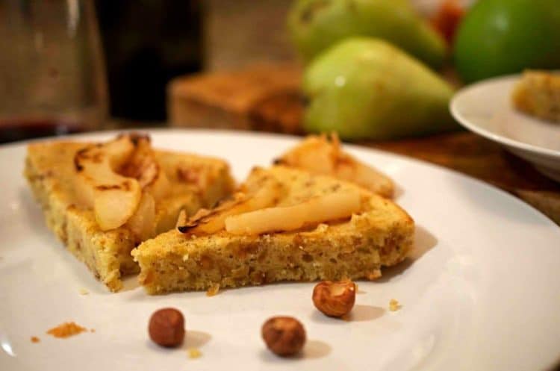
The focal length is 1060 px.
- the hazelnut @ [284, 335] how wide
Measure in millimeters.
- 13 mm
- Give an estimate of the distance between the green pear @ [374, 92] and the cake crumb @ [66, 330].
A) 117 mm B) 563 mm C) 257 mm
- C
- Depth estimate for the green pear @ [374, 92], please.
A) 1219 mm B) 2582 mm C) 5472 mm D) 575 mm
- D
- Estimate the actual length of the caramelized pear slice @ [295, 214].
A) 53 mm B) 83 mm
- A
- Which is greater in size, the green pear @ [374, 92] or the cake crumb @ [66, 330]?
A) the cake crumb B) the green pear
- B
